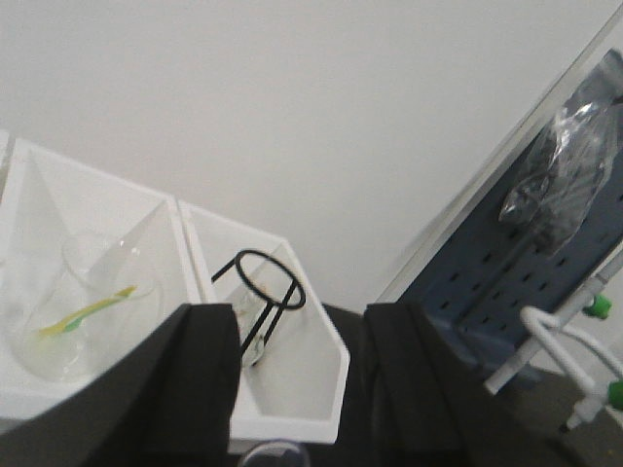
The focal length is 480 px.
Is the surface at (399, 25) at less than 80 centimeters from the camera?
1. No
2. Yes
2.
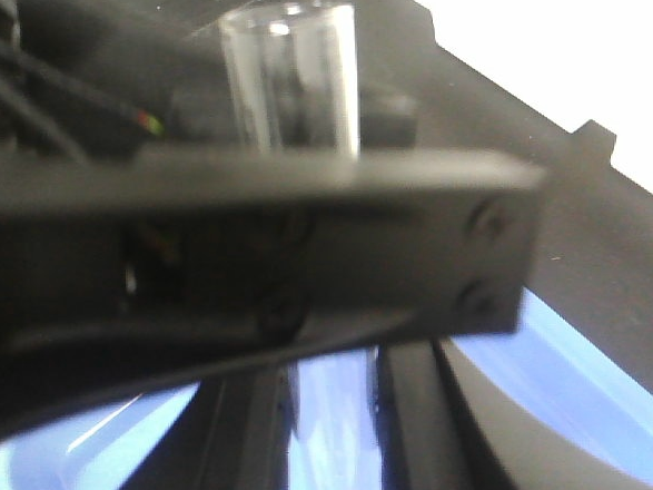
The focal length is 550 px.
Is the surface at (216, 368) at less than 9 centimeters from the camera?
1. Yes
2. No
1.
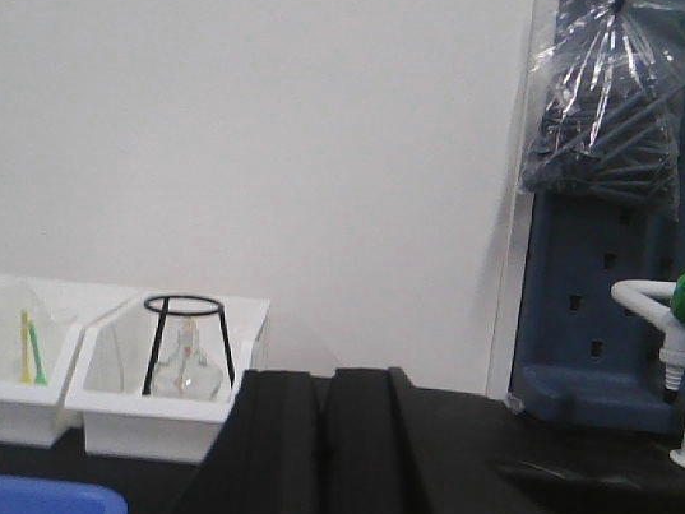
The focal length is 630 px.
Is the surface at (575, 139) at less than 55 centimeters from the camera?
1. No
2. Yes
1.
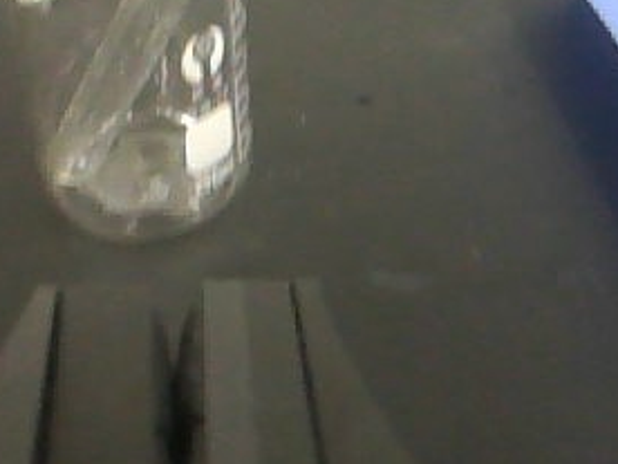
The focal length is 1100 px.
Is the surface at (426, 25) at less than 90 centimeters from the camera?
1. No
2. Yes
2.
